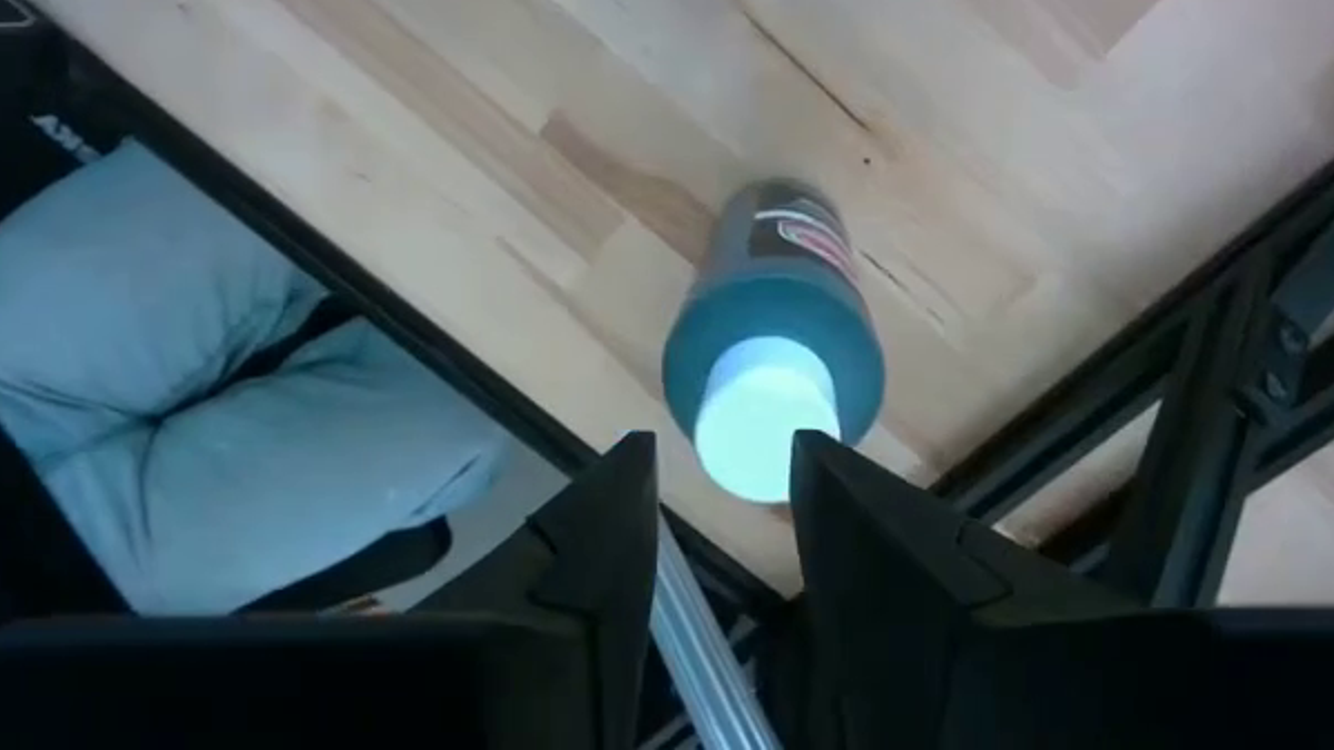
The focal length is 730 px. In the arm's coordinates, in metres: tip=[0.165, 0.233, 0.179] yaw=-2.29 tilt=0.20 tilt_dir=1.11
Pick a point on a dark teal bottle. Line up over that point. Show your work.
Dark teal bottle: pixel (776, 332)
Going straight down, the gripper lands at: (755, 391)
Offset right in the picture ≈ 0.002 m
Offset up in the picture ≈ 0.004 m
Picture right, in the arm's axes = (cos(yaw), sin(yaw)) = (cos(-2.29), sin(-2.29)) = (-0.659, -0.752)
Picture up, in the arm's axes = (-sin(yaw), cos(yaw)) = (0.752, -0.659)
Move = offset right × picture right + offset up × picture up = 0.002 × (-0.659, -0.752) + 0.004 × (0.752, -0.659) = (0.002, -0.004) m
Target = tip + move = (0.165, 0.233) + (0.002, -0.004) = (0.167, 0.229) m
Distance to move = √(0.002² + (-0.004)²) = 0.004 m
Lined up already (within 0.02 m)? 0.004 < 0.02, so yes
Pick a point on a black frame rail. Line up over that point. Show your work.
Black frame rail: pixel (1121, 372)
Going straight down, the gripper lands at: (755, 391)
Offset right in the picture ≈ 0.124 m
Offset up in the picture ≈ -0.054 m, after correcting for the viewing angle (in raw pixels, the point is above the landing spot)
Picture right, in the arm's axes = (cos(yaw), sin(yaw)) = (cos(-2.29), sin(-2.29)) = (-0.659, -0.752)
Picture up, in the arm's axes = (-sin(yaw), cos(yaw)) = (0.752, -0.659)
Move = offset right × picture right + offset up × picture up = 0.124 × (-0.659, -0.752) + (-0.054) × (0.752, -0.659) = (-0.122, -0.058) m
Target = tip + move = (0.165, 0.233) + (-0.122, -0.058) = (0.043, 0.175) m
Distance to move = √((-0.122)² + (-0.058)²) = 0.135 m
Lined up already (within 0.02 m)? 0.135 ≥ 0.02, so no
